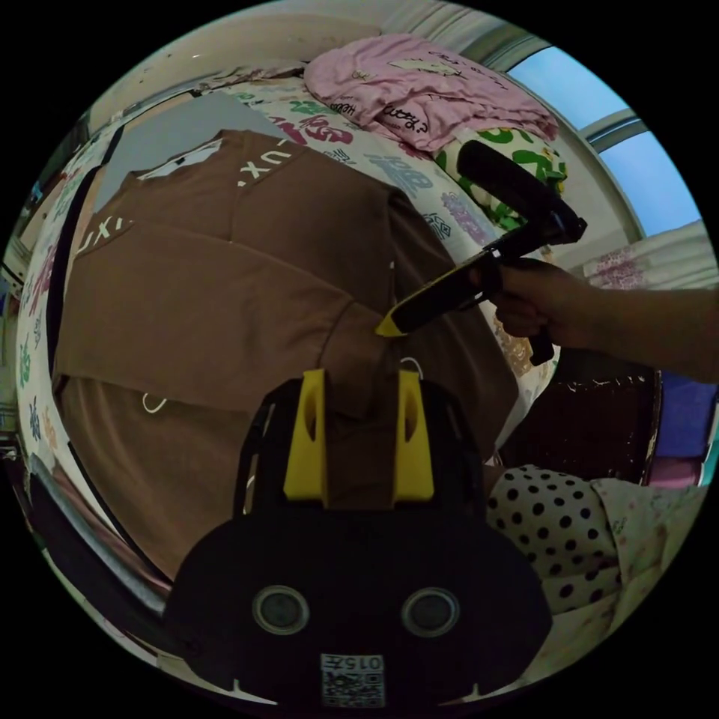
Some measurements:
the depth at the spot at (267,272) in m?
Approximately 0.230 m
Distance from camera to the spot at (371,237): does it exceed 0.1 m? Yes or no?
Yes
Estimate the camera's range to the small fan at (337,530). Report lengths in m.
I can't tell, because I don't see any small fan.
